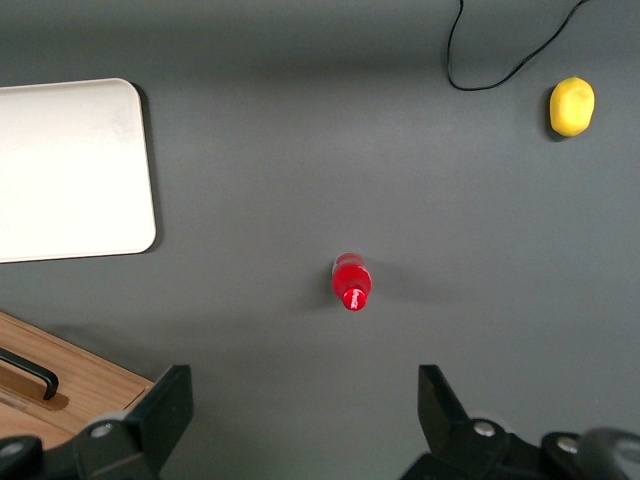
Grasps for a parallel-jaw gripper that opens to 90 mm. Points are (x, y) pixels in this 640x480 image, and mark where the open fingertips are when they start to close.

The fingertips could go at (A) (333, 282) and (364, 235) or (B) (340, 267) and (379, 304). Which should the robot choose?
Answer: B

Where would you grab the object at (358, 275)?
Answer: [[332, 277], [377, 299]]

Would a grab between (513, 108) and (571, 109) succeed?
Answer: No

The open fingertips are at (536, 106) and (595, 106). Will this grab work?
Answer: Yes

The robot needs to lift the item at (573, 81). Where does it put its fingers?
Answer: [[556, 80], [574, 137]]

